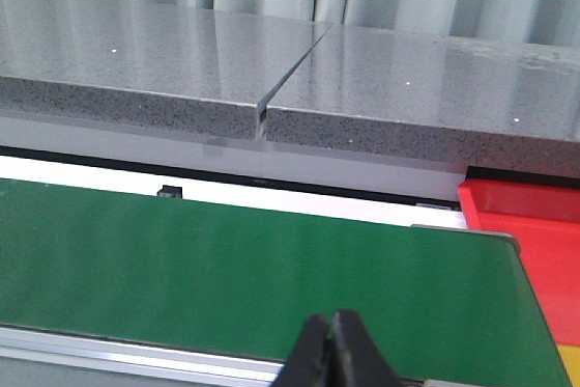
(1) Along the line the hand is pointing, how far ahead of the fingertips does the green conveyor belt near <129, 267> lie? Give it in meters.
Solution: The green conveyor belt near <129, 267> is 0.182 m ahead.
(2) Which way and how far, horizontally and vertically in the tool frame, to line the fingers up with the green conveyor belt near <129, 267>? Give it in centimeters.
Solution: The sideways and vertical offset from the gripper's axis to the green conveyor belt near <129, 267> is 12.2 cm left and 6.8 cm down.
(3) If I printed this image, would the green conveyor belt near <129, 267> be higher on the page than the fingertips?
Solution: Yes.
